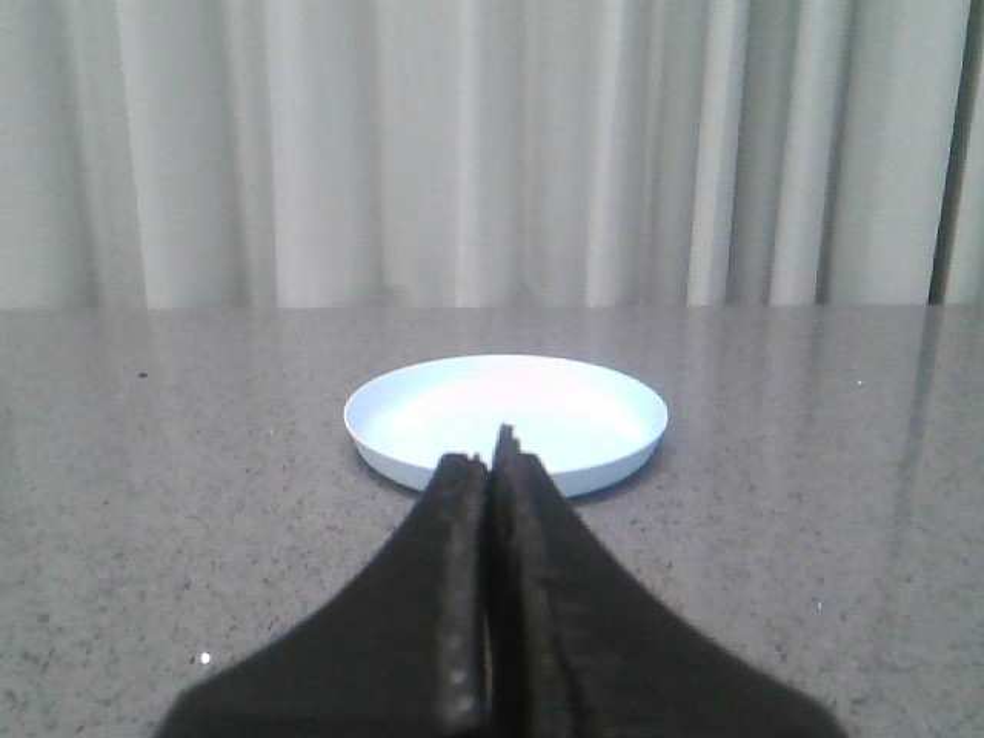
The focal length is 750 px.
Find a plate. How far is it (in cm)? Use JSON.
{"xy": [589, 418], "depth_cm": 46.8}
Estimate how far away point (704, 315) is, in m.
0.729
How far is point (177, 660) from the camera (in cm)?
26.3
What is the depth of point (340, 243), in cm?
75.4
